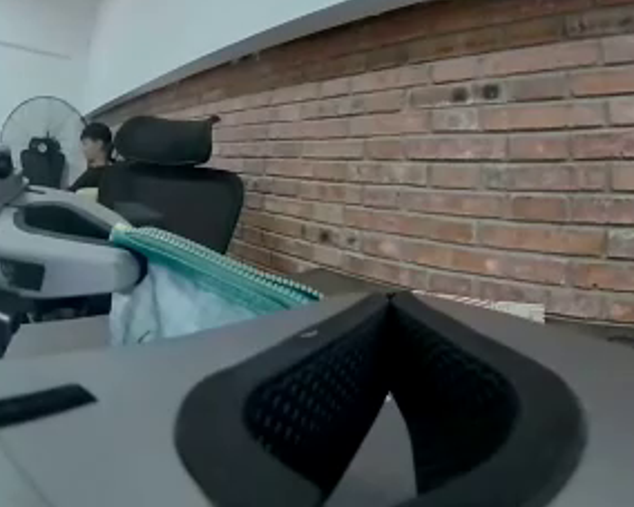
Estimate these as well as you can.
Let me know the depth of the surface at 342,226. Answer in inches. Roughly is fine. roughly 36 inches
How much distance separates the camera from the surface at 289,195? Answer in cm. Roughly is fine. roughly 106 centimetres
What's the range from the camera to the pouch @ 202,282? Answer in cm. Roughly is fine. roughly 21 centimetres
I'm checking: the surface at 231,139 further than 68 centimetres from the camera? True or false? true
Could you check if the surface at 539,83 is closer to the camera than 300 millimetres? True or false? false
